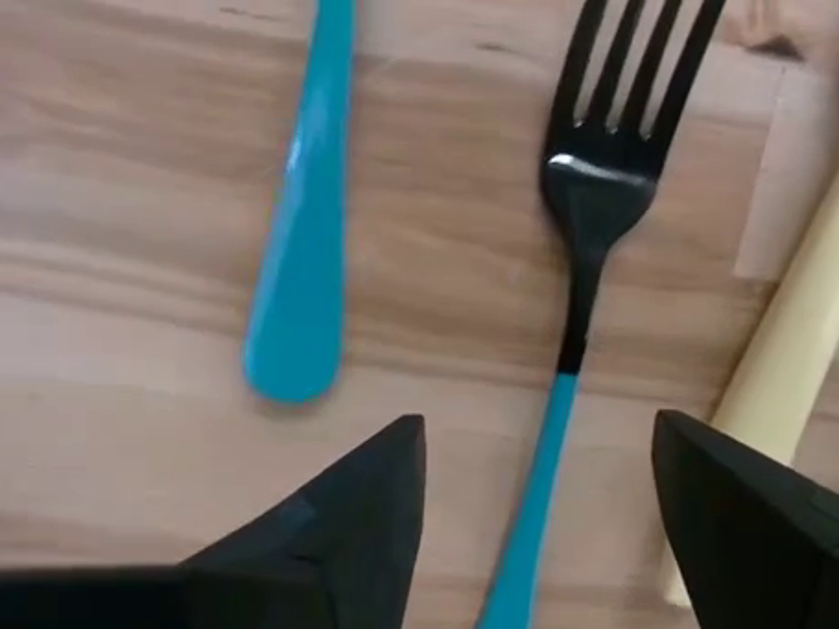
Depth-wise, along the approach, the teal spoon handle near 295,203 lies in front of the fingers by 28mm.
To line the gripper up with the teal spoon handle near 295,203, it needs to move 49mm to the left.
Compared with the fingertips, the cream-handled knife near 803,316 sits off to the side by 58mm to the right.
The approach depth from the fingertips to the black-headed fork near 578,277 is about 30mm.
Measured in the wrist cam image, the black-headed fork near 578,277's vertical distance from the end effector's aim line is 22mm up.
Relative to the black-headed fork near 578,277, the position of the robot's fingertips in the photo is lower.
